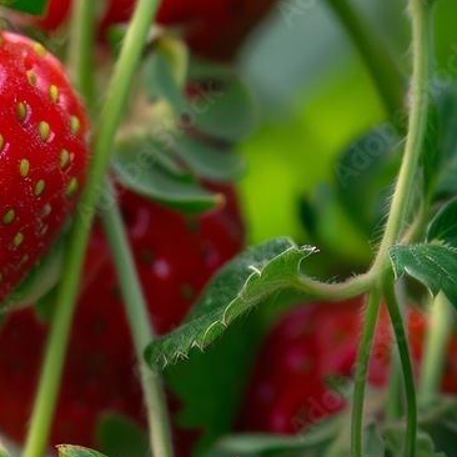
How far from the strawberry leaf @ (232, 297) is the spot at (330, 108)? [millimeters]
I'd say 157 millimeters.

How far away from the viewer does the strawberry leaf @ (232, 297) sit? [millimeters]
I'd say 182 millimeters.

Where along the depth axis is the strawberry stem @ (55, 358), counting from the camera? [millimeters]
I'd estimate 198 millimeters.

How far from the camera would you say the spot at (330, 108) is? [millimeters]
Roughly 332 millimeters from the viewpoint.

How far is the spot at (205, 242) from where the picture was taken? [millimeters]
It's 228 millimeters away.

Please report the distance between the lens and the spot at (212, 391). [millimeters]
I'd say 224 millimeters.

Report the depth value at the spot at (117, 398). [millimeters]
That's 228 millimeters.

